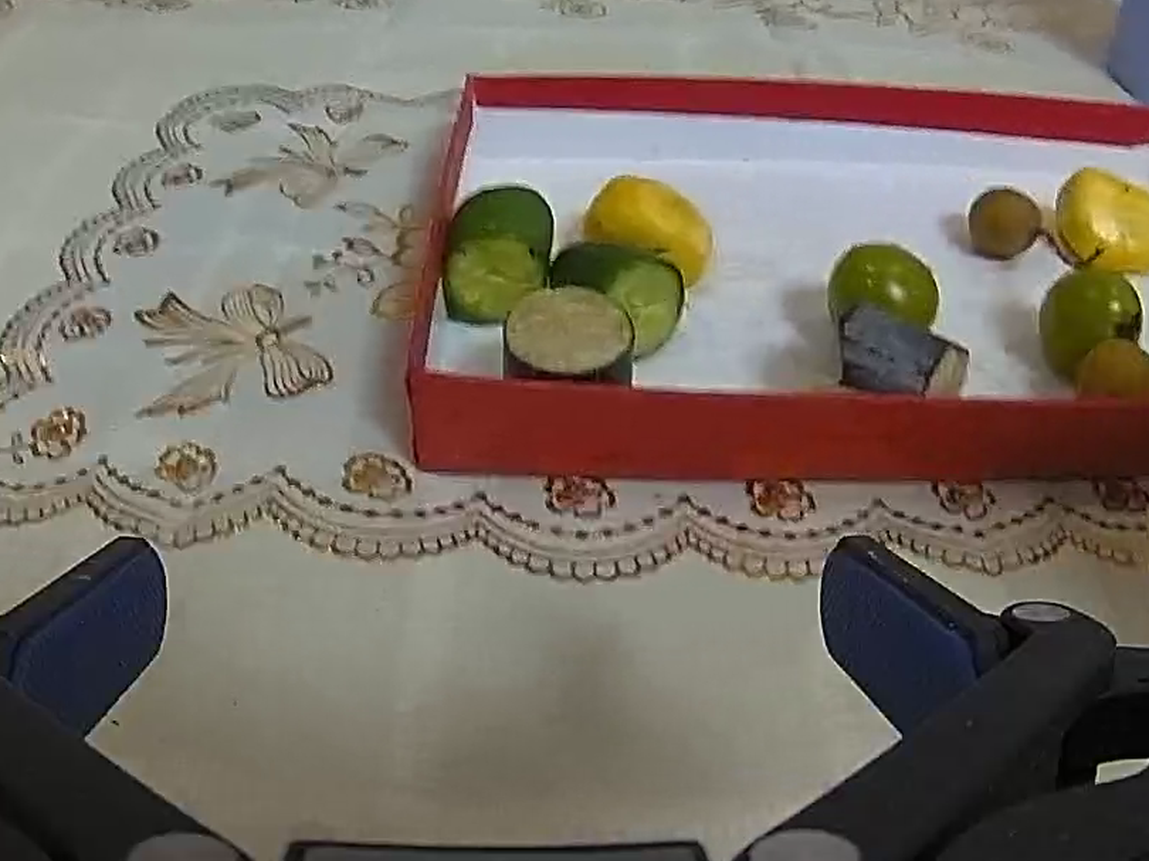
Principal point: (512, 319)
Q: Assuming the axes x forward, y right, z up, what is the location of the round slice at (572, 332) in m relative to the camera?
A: [0.268, 0.019, -0.010]
